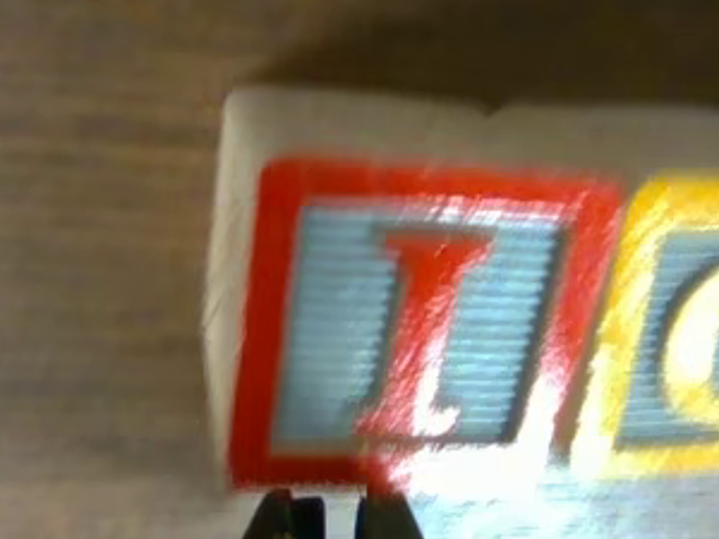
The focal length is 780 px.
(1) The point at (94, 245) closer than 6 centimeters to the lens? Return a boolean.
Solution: false
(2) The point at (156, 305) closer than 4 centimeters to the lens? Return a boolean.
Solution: false
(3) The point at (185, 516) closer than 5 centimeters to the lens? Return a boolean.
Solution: false
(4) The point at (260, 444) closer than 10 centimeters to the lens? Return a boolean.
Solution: true
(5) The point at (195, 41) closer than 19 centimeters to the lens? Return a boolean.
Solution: true
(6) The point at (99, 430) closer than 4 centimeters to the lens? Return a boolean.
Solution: false
